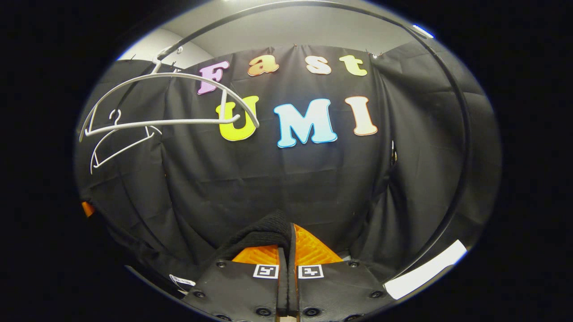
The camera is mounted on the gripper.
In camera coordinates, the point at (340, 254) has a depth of 100.1 centimetres.
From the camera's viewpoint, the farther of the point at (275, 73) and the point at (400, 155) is the point at (275, 73).
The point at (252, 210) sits 82.7 centimetres from the camera.
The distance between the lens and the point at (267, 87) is 82.7 centimetres.
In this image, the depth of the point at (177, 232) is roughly 67.7 centimetres.
